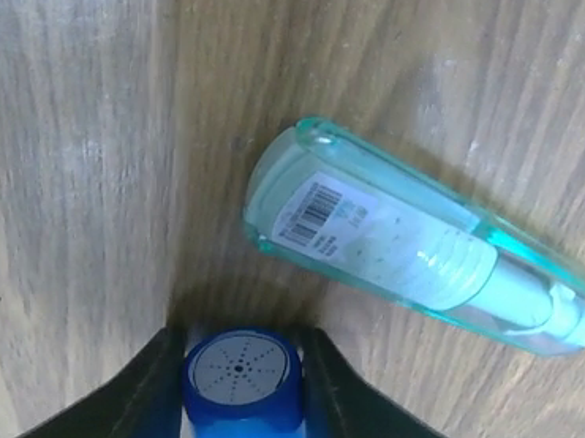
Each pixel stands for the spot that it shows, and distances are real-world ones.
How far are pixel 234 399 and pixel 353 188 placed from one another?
4.7 cm

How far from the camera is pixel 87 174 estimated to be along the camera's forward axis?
0.402ft

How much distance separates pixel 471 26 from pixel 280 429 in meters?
0.082

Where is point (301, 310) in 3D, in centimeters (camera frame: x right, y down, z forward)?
(0.2, 2.2, 14.5)

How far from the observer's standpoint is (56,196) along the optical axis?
4.93 inches

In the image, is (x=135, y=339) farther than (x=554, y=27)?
Yes

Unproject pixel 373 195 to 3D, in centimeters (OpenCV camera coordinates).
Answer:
(1.4, -0.4, 11.2)

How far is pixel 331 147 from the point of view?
109mm

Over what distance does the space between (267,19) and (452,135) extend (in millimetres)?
41

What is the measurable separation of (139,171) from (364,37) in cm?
5.0

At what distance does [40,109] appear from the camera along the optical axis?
11.4cm

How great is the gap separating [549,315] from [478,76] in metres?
0.053

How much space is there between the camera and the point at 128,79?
11.2cm

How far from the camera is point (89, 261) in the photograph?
0.442 feet

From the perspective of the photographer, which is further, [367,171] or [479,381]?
[479,381]

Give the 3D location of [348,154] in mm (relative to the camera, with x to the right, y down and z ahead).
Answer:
(10, -11, 110)

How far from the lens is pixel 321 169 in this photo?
0.108 meters

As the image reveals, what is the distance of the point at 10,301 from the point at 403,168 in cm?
9.4

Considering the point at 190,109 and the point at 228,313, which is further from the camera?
the point at 228,313

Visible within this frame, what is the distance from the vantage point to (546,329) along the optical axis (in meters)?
0.133

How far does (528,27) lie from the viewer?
109 mm
